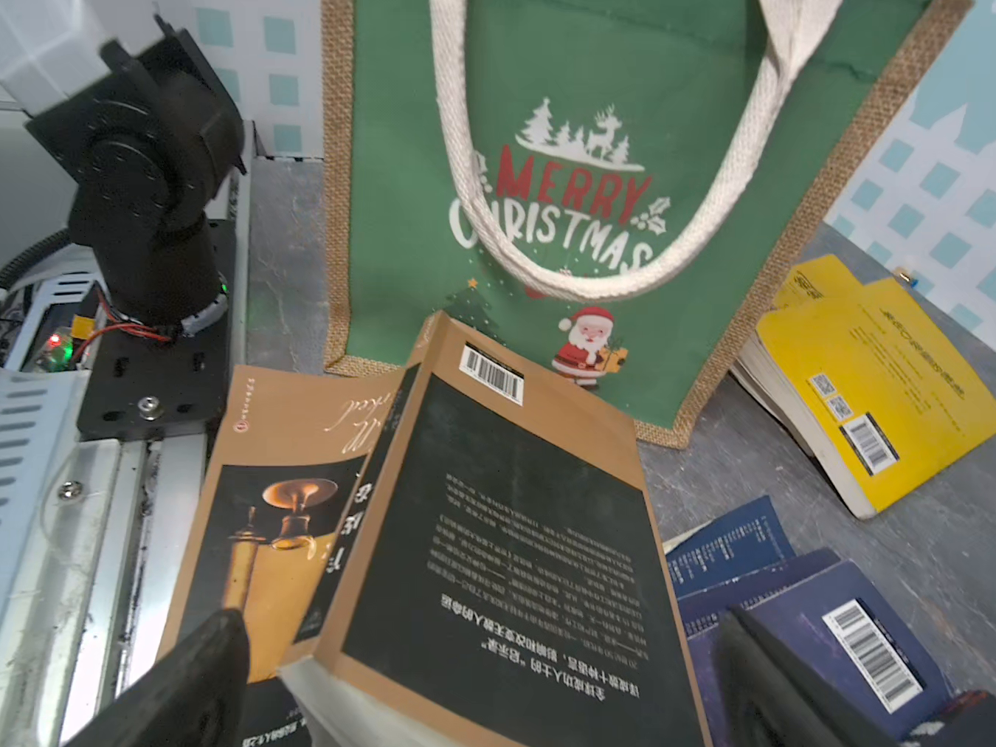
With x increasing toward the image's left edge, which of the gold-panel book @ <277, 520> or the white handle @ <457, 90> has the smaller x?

The white handle

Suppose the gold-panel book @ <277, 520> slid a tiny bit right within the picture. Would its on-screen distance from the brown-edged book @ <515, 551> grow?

No

